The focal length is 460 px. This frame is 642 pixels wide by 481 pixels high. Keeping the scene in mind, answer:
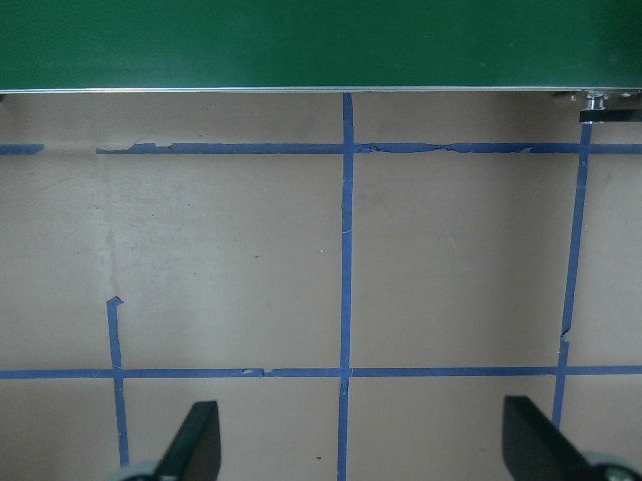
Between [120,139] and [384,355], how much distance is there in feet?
1.163

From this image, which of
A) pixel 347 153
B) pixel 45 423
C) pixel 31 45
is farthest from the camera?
pixel 45 423

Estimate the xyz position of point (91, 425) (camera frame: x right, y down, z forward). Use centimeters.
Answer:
(-26.2, 20.8, 51.9)

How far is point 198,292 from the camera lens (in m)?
0.492

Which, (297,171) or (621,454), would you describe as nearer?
(297,171)

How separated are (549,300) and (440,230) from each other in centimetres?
14.3

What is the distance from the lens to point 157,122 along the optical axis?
460 millimetres

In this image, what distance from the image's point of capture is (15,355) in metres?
0.502

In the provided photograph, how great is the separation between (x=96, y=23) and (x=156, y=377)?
354 millimetres

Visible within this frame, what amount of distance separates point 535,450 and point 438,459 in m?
0.462

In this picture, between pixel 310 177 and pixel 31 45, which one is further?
pixel 310 177

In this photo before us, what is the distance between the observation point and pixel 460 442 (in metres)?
0.529

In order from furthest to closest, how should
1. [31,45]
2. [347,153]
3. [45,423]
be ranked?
[45,423]
[347,153]
[31,45]

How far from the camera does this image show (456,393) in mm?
518

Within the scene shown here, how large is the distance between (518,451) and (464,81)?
32.5cm

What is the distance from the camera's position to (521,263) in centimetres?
49.2

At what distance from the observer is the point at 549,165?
1.554 feet

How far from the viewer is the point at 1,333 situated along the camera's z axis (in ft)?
1.631

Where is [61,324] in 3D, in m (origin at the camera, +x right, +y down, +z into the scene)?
(-0.282, 0.090, 0.497)

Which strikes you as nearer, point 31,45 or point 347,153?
point 31,45

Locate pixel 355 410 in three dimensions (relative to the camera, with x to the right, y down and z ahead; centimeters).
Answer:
(3.4, 19.1, 52.0)

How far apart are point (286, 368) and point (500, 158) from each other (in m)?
0.316

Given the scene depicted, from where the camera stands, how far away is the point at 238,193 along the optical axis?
47.4cm
